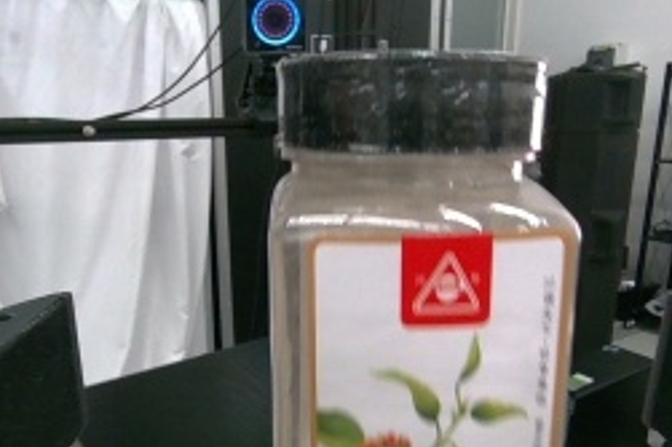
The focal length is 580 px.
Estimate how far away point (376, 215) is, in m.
0.119
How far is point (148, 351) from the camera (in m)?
1.964
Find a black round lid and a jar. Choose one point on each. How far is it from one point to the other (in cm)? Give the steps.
Black round lid: at (368, 100), depth ≈ 12.1 cm
Jar: at (421, 244), depth ≈ 11.7 cm
Gap across the image ≈ 3.2 cm
Depth gap = 12.1 - 11.7 = 0.4 cm
Total distance = √(gap across the image² + depth gap²) = √(3.2² + 0.4²) = 3.2 cm
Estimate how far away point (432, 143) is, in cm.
11.9
